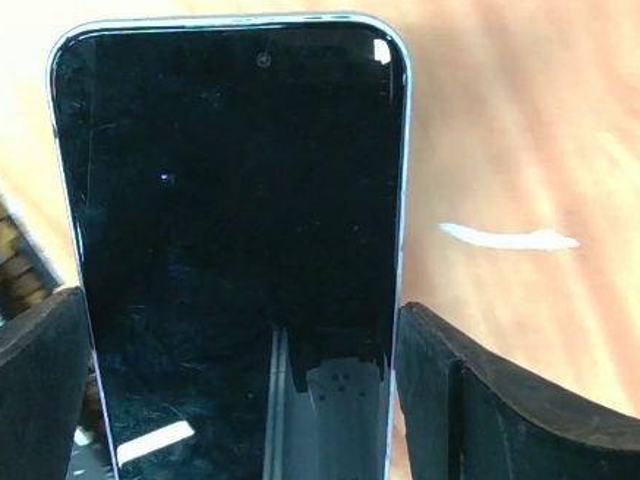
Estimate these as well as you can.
| the spot at (19, 123) depth estimate | 152mm |
| viewer distance to the spot at (443, 123) | 157mm |
| the spot at (630, 261) to the spot at (443, 123) dist | 63mm |
